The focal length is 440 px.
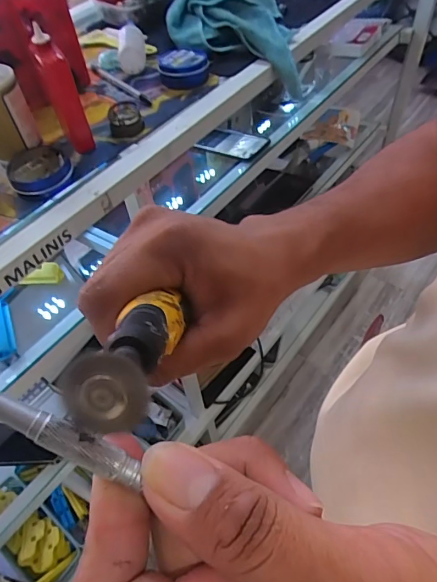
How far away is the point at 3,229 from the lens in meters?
0.405

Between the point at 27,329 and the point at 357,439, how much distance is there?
2.490 feet

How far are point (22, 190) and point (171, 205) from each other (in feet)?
2.224

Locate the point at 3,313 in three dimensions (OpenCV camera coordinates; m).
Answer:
(-0.281, 0.029, 0.568)

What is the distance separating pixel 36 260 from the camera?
0.405 m

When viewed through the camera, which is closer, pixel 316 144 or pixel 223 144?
pixel 223 144

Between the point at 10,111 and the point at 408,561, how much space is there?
1.507ft

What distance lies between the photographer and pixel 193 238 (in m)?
0.203

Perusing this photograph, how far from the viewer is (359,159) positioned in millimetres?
1199

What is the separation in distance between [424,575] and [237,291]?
133 millimetres

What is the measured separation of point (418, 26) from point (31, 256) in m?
1.073

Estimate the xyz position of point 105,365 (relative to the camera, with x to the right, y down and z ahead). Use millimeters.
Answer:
(-31, 20, 118)

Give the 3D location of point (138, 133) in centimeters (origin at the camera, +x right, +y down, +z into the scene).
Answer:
(-8.9, -17.6, 48.5)

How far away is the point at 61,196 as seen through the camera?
1.409 feet

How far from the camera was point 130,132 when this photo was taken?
48.2 centimetres

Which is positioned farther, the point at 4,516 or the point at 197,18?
the point at 4,516

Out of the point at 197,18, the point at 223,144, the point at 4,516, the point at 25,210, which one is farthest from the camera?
the point at 223,144

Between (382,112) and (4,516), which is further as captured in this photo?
(382,112)

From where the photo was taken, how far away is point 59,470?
28.02 inches

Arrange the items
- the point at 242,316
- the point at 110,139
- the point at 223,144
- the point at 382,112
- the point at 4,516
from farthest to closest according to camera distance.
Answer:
the point at 382,112 → the point at 223,144 → the point at 4,516 → the point at 110,139 → the point at 242,316

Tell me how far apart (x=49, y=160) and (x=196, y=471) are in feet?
1.348

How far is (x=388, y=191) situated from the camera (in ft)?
1.034

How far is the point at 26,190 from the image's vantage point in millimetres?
418
